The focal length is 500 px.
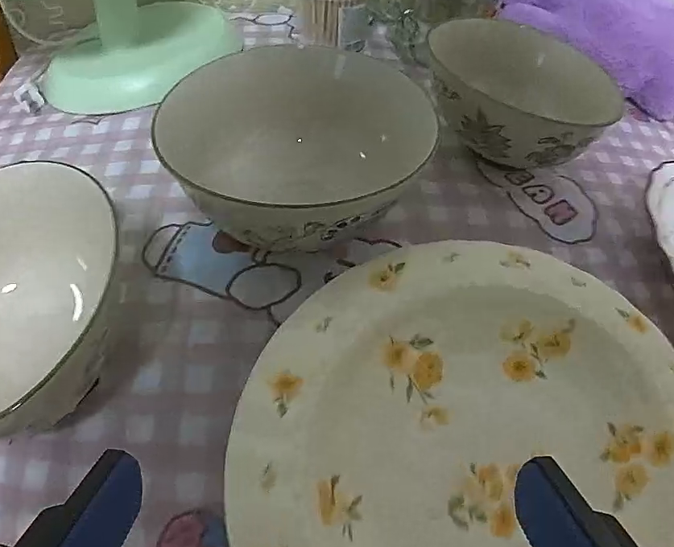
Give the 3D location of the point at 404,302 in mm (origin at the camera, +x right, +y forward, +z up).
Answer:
(28, 202, -12)

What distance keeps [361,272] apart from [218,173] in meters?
0.09

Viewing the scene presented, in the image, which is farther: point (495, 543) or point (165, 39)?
point (165, 39)

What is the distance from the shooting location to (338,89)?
0.25 m

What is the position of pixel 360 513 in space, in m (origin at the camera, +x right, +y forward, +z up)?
(0.009, 0.165, -0.087)

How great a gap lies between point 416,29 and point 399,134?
0.577 ft

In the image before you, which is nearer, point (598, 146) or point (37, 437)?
point (37, 437)

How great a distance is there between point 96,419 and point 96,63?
0.934 feet

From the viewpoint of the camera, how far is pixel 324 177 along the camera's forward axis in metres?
0.25

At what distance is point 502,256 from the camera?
21.6 centimetres

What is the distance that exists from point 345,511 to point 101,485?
0.10 metres

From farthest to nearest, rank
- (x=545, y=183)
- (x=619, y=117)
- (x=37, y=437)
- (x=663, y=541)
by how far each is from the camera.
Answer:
(x=545, y=183)
(x=619, y=117)
(x=37, y=437)
(x=663, y=541)

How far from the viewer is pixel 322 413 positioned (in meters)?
0.17

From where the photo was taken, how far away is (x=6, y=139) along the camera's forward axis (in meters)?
0.31

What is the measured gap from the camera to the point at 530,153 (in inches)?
10.02

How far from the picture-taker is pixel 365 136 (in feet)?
0.81

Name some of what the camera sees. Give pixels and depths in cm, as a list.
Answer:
- purple plush [602,29]: 33.7 cm
- checked tablecloth [192,351]: 21.4 cm

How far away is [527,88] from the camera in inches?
11.89
